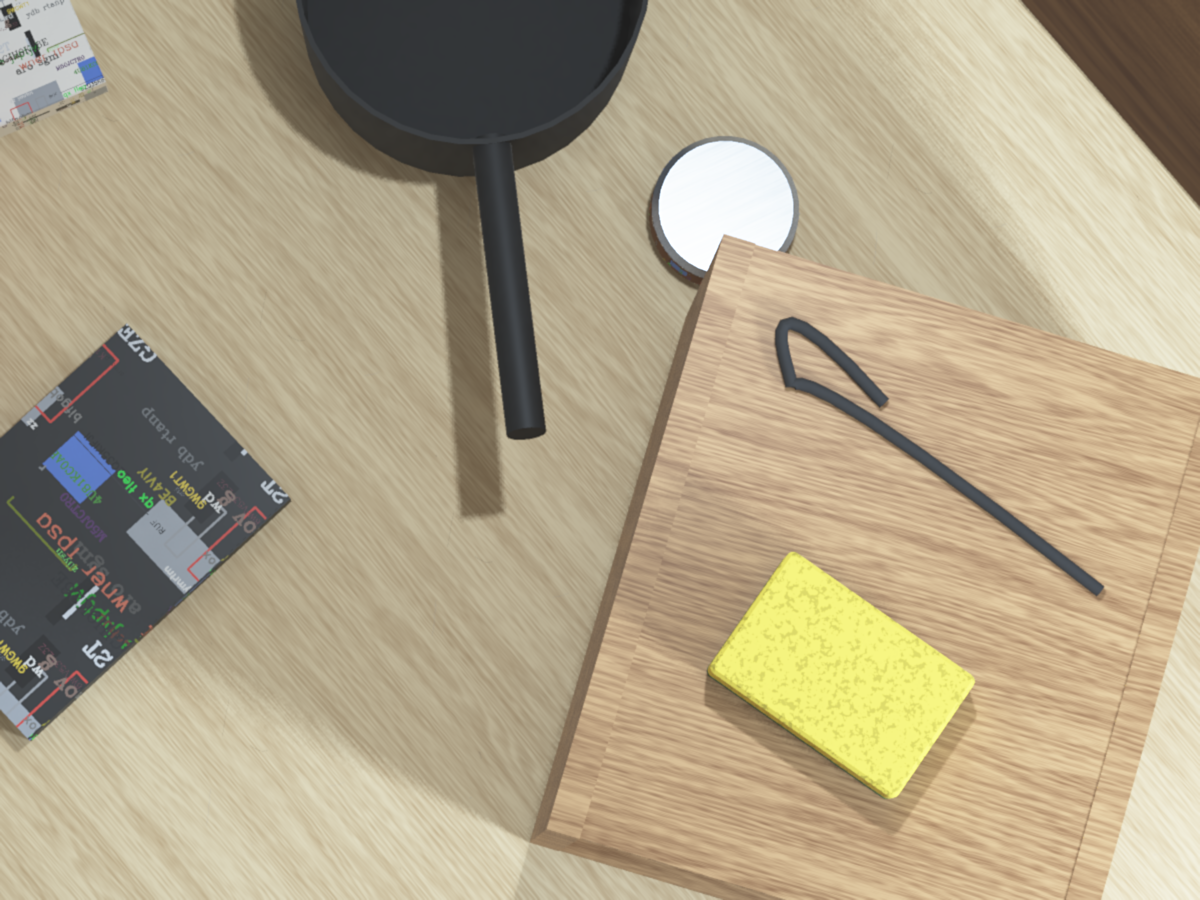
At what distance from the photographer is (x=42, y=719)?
2352 mm

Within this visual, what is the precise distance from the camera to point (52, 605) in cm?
236.0

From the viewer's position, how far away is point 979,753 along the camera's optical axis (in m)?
2.105

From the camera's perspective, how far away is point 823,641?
6.819 ft

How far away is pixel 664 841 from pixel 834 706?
110 millimetres

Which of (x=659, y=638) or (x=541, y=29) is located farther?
(x=541, y=29)

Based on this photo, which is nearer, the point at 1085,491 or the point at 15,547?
the point at 1085,491

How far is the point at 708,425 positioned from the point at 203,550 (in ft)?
1.253

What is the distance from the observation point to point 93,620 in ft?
7.744

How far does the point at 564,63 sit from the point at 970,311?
1.288 feet

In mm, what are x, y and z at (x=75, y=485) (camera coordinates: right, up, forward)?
(-298, -20, 2369)

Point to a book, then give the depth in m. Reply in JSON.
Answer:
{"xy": [111, 521], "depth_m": 2.367}

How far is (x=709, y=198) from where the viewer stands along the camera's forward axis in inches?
94.02

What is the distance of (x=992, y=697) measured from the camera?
210.8 centimetres

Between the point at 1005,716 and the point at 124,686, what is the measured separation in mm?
546

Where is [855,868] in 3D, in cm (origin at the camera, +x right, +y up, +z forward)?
(12.8, -21.0, 209.5)

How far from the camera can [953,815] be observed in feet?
6.891
